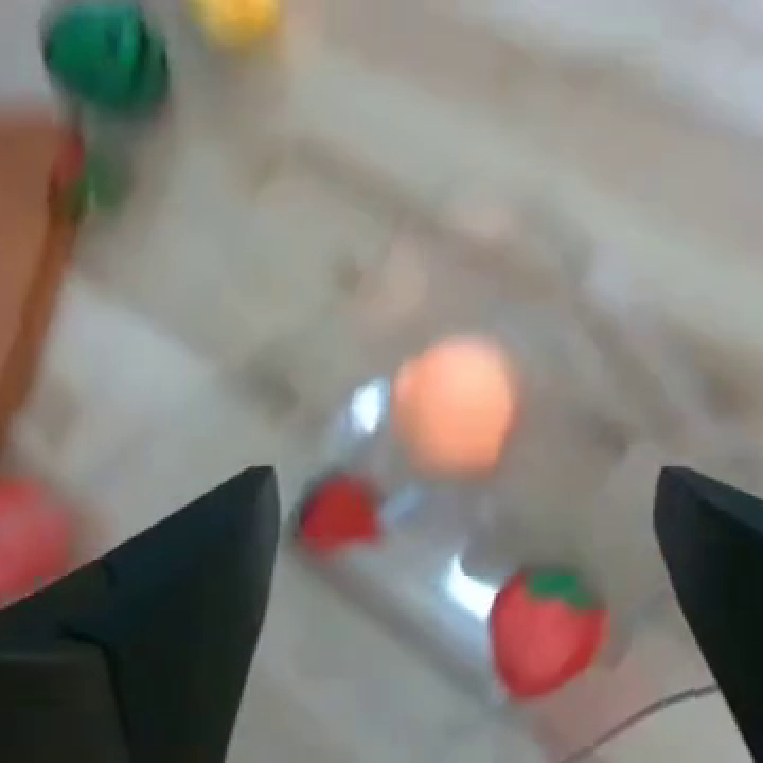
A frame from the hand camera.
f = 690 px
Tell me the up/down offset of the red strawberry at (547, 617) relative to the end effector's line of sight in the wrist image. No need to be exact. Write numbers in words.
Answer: Eleven centimetres down.
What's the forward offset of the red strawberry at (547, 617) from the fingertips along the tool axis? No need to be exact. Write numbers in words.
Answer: Eleven centimetres.
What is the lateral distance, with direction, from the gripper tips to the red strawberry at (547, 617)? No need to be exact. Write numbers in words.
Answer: Four centimetres right.
